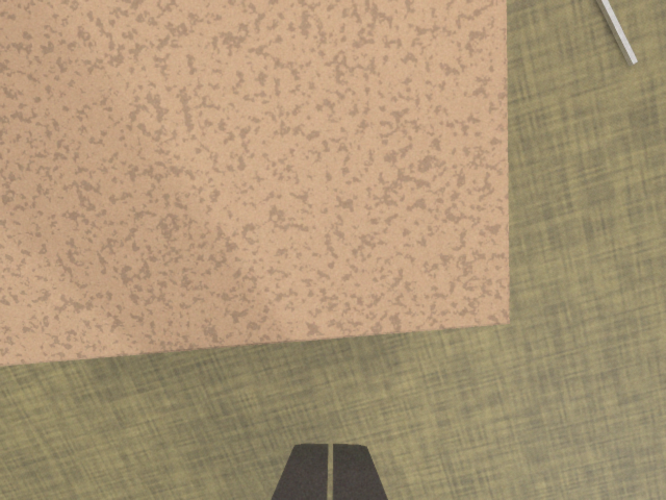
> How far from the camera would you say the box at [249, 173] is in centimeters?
approx. 9.9cm
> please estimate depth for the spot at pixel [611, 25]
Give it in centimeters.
approx. 17.4cm
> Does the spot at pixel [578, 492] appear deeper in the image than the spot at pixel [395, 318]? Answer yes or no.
yes
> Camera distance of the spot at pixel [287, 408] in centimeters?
approx. 22.2cm
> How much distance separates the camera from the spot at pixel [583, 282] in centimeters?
approx. 20.2cm
